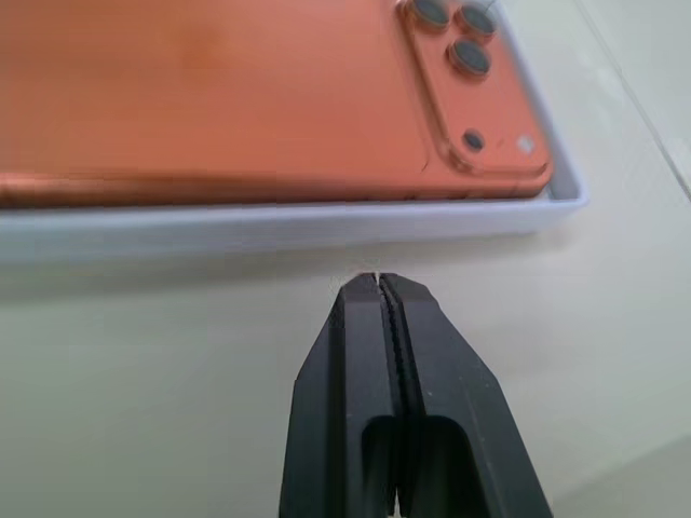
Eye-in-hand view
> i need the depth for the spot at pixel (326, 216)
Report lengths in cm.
11.0
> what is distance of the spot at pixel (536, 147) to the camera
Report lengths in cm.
14.7
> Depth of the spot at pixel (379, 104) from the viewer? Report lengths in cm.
13.2
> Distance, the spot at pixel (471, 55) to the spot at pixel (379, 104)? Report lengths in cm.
4.6
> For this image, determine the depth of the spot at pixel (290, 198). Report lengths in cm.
11.0
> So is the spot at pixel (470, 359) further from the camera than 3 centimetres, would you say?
yes
